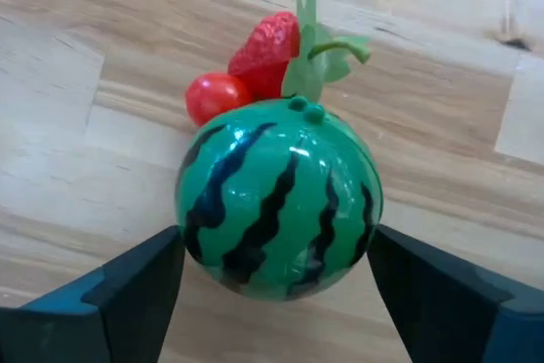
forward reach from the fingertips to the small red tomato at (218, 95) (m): 0.026
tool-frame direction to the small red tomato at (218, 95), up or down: up
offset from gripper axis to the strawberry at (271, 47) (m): left: 0.003 and up: 0.060
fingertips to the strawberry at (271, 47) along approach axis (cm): 2.4
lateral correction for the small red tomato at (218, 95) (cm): left: 2.1
